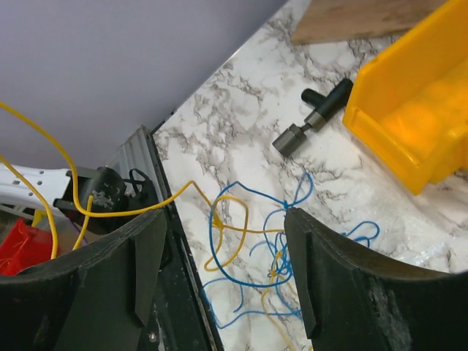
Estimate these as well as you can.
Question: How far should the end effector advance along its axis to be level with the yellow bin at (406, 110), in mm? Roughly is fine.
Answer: 183 mm.

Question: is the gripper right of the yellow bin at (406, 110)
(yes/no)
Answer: No.

